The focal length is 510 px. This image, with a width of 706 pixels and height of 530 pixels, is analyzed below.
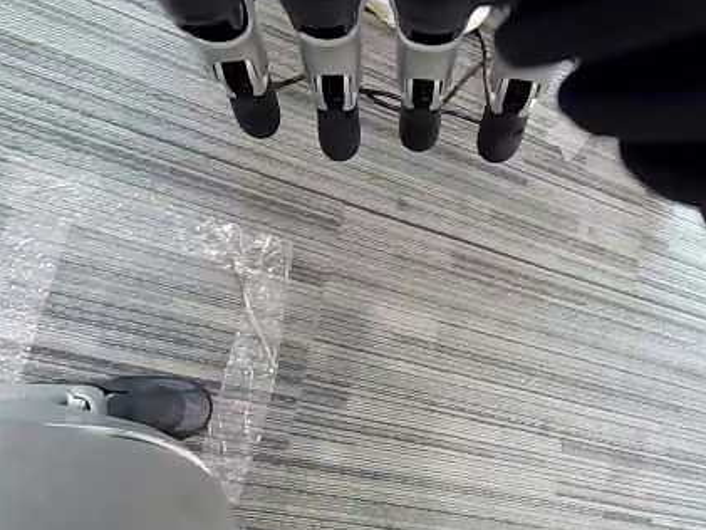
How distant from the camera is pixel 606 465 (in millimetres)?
650

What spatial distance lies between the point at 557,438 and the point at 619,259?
27.3 centimetres

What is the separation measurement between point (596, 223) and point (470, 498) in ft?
1.362

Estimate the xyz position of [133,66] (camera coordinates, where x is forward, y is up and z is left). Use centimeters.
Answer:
(56.2, 21.3, 23.4)

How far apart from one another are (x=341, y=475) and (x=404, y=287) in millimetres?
226

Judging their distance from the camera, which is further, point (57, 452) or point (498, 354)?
point (498, 354)

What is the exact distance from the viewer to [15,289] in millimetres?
510

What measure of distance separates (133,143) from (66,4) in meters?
0.162

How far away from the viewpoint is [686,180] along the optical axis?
72mm

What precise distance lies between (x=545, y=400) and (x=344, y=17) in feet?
2.042

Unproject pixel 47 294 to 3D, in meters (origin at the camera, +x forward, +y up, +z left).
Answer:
(0.515, -0.029, 0.295)

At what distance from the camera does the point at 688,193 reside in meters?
0.073

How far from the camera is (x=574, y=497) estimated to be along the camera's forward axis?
633 mm

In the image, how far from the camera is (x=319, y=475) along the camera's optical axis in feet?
1.814

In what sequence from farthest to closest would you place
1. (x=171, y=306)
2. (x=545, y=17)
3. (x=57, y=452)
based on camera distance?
1. (x=171, y=306)
2. (x=57, y=452)
3. (x=545, y=17)

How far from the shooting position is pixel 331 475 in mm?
556

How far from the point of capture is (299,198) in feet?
1.927

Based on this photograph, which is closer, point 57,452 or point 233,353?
point 57,452

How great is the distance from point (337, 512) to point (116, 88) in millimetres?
516

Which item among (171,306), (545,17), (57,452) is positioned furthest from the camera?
(171,306)

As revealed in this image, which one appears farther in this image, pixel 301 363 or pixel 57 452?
pixel 301 363

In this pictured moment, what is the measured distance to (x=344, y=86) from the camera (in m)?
0.156

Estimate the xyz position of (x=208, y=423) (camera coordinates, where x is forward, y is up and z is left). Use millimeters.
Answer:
(530, -164, 148)
